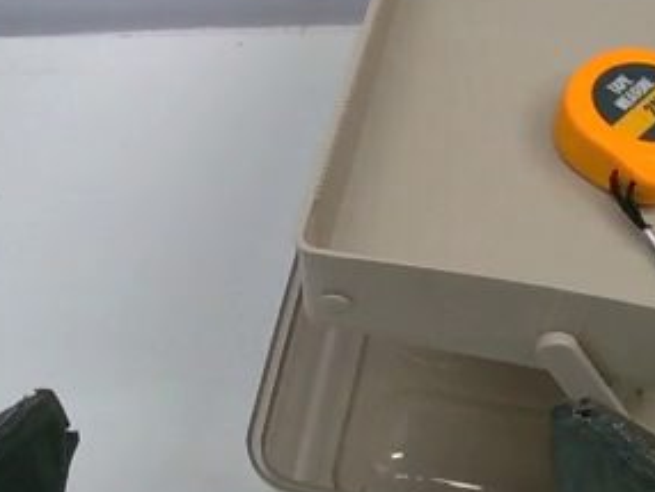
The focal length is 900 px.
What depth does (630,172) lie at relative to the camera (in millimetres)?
313

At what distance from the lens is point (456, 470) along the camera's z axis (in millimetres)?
466

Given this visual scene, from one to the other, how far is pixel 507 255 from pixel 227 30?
0.408 m

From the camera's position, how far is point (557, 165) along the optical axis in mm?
336

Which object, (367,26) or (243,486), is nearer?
(367,26)

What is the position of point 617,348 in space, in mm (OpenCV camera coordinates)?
(89, 32, 272)

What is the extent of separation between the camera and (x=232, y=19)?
2.182 ft

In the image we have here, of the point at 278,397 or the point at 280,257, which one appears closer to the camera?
the point at 278,397

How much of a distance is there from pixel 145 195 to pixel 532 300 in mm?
357

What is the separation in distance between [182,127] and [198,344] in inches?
6.65

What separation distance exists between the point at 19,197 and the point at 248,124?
0.155 m

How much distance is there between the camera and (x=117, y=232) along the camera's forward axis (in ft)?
1.820

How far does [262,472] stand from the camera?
355 millimetres

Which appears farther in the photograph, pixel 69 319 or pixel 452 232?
pixel 69 319

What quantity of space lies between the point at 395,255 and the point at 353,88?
0.195 ft

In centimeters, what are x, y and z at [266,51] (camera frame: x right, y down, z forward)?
(-4.3, -13.8, 65.1)

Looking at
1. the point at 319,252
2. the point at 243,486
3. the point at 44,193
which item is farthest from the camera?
the point at 44,193

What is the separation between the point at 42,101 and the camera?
618 millimetres

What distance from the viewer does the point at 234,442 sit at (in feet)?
1.553

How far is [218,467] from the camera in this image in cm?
46.5

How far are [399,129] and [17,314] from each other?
0.283 meters

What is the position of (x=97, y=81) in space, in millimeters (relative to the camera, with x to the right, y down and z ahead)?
(-159, -113, 631)

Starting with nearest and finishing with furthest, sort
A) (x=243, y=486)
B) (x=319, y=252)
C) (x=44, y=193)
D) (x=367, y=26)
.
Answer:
(x=319, y=252) → (x=367, y=26) → (x=243, y=486) → (x=44, y=193)
